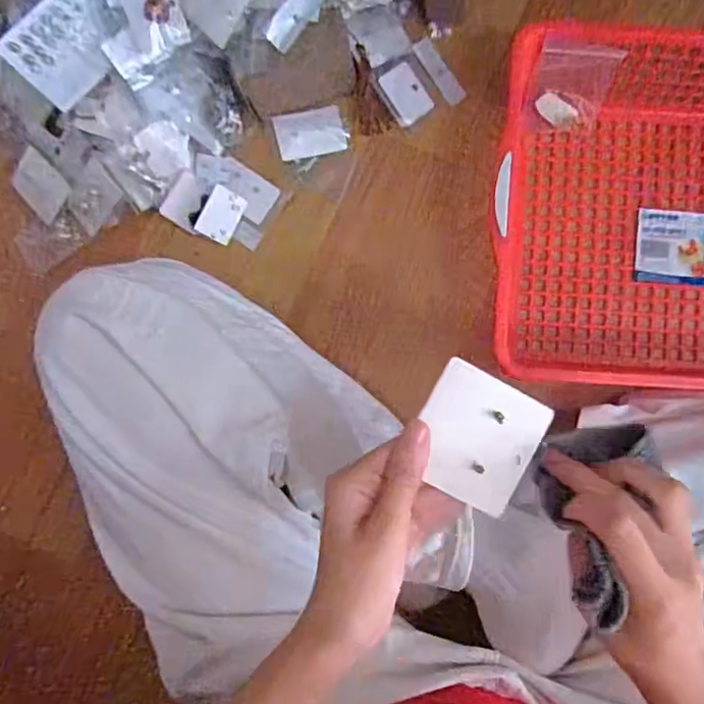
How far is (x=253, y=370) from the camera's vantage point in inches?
16.58

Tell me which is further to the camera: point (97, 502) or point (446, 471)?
point (97, 502)

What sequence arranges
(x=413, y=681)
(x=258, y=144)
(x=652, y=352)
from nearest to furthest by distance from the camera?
(x=413, y=681) → (x=652, y=352) → (x=258, y=144)

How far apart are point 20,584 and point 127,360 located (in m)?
0.415

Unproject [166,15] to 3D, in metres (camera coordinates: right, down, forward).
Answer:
(-0.155, -0.284, 0.531)

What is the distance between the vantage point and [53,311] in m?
0.426

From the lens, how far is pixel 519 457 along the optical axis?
330 mm

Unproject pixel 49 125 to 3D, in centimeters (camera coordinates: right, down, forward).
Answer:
(-28.0, -21.0, 59.3)

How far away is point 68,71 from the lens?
549mm

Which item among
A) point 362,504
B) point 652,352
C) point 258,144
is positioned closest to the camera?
point 362,504

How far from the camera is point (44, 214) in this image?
0.609 m

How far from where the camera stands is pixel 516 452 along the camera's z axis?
1.081ft

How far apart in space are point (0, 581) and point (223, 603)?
0.371m

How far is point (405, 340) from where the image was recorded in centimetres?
57.2

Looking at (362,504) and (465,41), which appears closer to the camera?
(362,504)

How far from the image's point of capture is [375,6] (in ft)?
1.869

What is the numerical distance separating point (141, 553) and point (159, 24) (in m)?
0.430

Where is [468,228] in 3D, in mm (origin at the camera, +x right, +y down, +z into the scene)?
(110, -115, 555)

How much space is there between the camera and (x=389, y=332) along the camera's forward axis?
57.4cm

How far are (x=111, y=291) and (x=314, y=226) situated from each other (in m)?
0.221

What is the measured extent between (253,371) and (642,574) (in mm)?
271

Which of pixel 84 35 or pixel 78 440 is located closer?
pixel 78 440

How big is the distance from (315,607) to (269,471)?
4.79 inches
